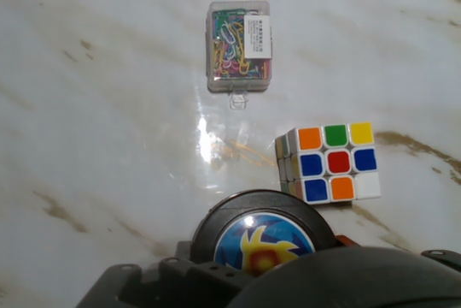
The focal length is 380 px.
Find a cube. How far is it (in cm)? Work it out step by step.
Position in the image: (367, 180)
Edges: (366, 173), (368, 198)
Size in pixels = sqrt((368 - 366)**2 + (198 - 173)**2) = 25 px
True size ~ 1.7 cm
Depth = focal length * true size / size in pixels = 380 * 1.7 / 25 = 25.8 cm
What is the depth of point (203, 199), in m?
0.323
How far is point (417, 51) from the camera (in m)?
0.335
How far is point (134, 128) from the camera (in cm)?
32.9
